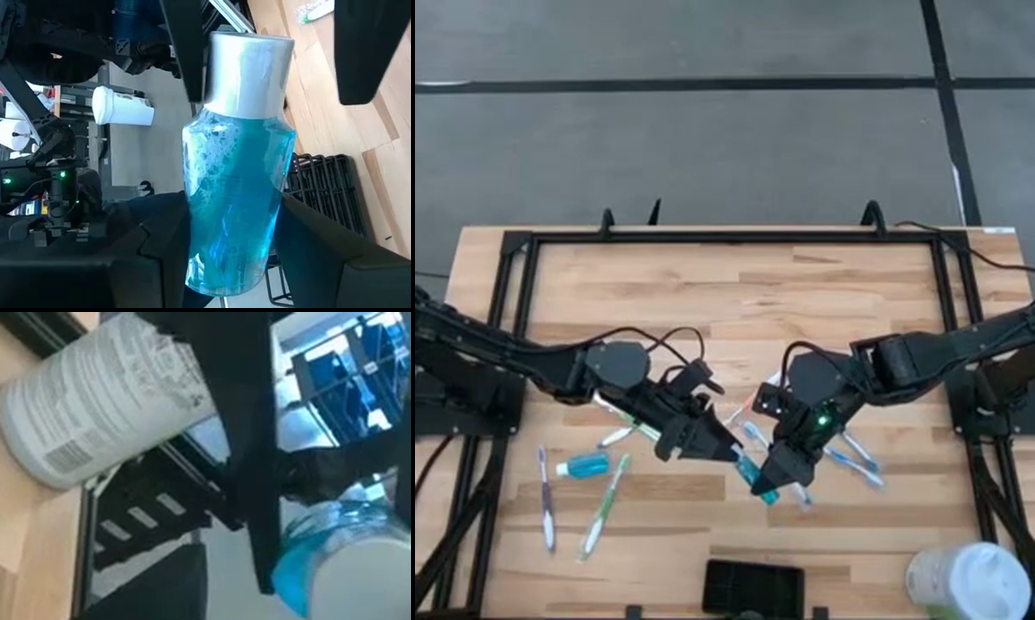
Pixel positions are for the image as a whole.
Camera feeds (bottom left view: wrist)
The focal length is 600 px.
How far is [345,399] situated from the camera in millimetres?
4599

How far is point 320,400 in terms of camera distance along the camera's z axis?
4664 mm

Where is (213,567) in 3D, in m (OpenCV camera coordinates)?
(0.045, 0.447, 2.643)

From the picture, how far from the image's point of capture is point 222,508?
0.762m

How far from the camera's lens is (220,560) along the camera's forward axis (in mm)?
2719

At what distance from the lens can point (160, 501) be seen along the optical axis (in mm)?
732

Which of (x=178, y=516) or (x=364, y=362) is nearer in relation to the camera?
(x=178, y=516)

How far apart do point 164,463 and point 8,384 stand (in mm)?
235

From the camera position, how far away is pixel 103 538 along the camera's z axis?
777mm

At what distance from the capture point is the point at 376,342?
4435 mm

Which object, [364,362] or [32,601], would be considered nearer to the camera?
[32,601]

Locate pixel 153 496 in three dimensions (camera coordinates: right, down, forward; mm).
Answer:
(-60, 36, 726)

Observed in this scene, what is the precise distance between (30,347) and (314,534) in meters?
0.507

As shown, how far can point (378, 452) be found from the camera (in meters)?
0.681

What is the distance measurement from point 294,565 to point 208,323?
5.5cm

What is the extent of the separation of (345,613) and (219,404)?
0.203ft
